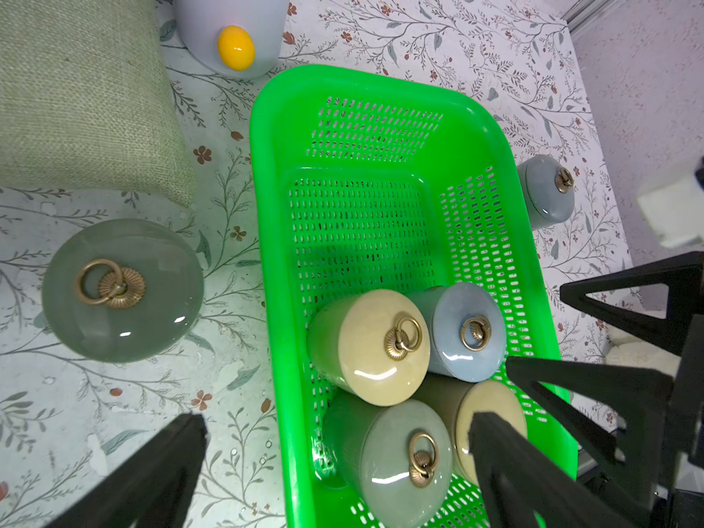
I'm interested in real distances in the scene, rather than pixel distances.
Going straight from pixel [227, 105] to pixel [449, 76] covers 31.6cm.
In the real scene, pixel [317, 247] and pixel [318, 85] are separated by 13.6cm, point to point.
The distance between the lens and pixel [2, 409] is 19.6cm.
Looking at pixel [318, 85] and pixel [227, 105], the camera sits closer to pixel [318, 85].
In this image, the depth of pixel [449, 76] is roughly 43.0cm.
